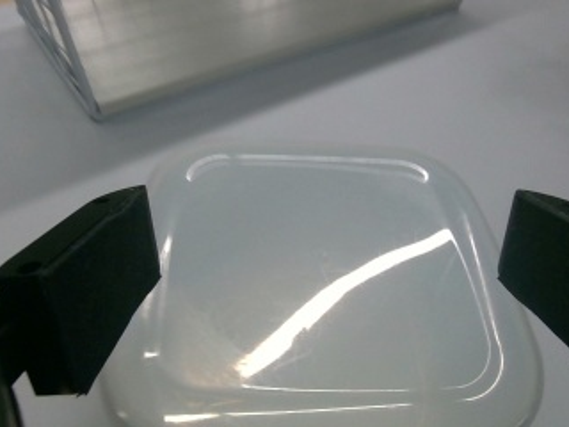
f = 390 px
So which is further, the spot at x=404, y=278 or the spot at x=507, y=401? spot at x=404, y=278
Do you think the spot at x=349, y=306 or the spot at x=109, y=47 is closer to the camera? spot at x=349, y=306
Camera distance of the spot at x=201, y=362 in millimeters? A rough figure will do. Digits only. 162
Using depth, how far is the spot at x=404, y=278 from the spot at x=461, y=381 in millimeters? A rough figure will do. Digits only. 52
